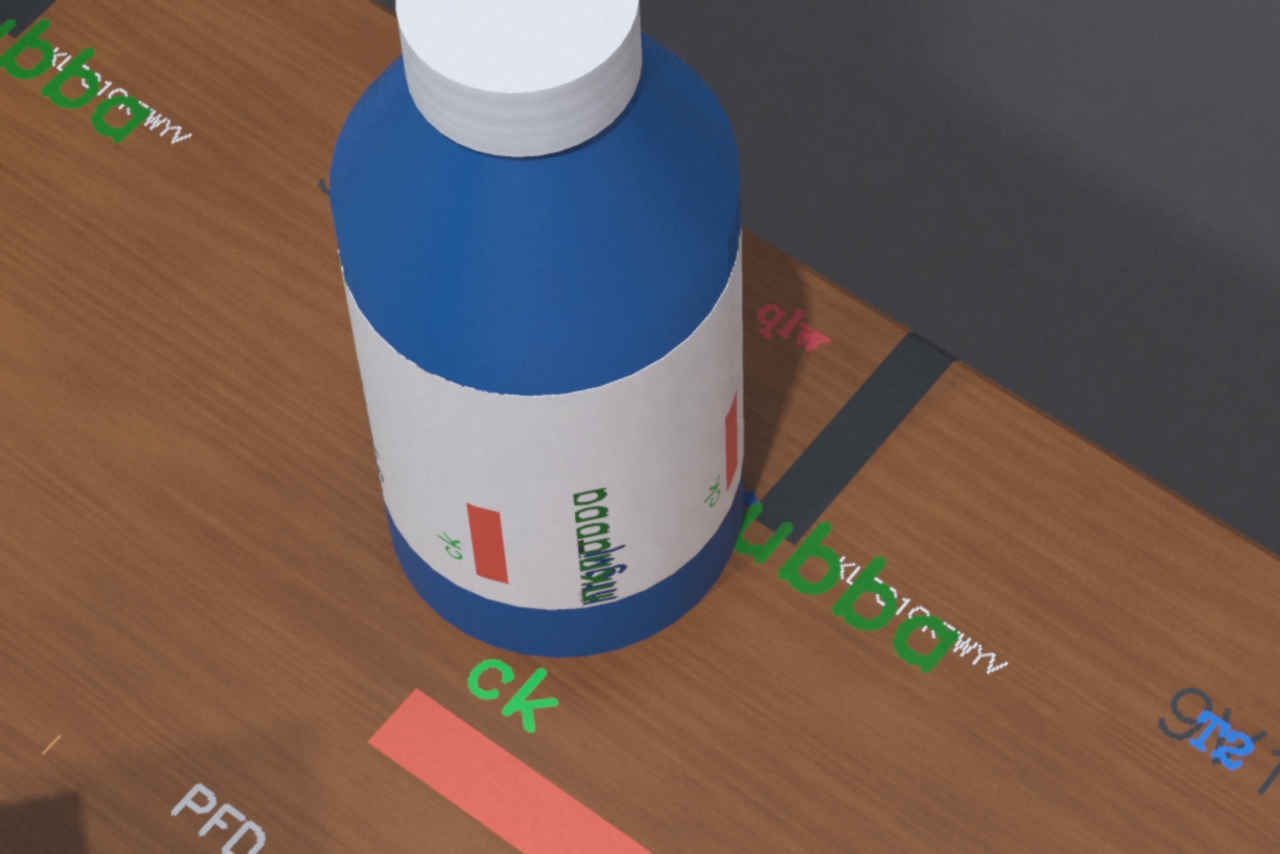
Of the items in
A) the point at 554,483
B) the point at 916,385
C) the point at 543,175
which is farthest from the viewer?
the point at 916,385

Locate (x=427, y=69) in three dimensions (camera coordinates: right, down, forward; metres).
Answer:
(-0.026, -0.044, 0.429)

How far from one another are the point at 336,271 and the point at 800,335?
0.246 ft

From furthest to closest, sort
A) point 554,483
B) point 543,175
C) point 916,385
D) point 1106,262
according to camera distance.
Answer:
point 1106,262 → point 916,385 → point 554,483 → point 543,175

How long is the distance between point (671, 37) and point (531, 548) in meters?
0.55

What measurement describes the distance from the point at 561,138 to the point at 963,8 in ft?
1.65

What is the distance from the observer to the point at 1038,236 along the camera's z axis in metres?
0.98

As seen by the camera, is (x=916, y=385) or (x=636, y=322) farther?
(x=916, y=385)

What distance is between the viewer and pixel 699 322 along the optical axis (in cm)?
46.5

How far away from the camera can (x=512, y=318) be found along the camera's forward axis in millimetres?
448

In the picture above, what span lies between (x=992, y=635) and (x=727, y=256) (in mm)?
89

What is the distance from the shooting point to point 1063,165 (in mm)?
945

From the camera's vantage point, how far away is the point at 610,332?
0.45 metres

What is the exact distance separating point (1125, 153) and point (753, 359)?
1.291ft

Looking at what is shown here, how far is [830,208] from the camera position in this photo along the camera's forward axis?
41.03 inches

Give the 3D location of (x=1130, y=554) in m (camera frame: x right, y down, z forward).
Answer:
(0.074, 0.019, 0.528)

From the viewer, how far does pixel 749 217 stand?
42.45 inches

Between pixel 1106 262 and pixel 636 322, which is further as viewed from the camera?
pixel 1106 262

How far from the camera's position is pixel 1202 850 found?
0.50 metres

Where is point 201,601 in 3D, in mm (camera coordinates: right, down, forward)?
(-66, 26, 529)

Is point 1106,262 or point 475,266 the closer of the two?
point 475,266

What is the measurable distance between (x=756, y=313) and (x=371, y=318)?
10.4 cm

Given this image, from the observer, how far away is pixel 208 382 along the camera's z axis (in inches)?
21.64
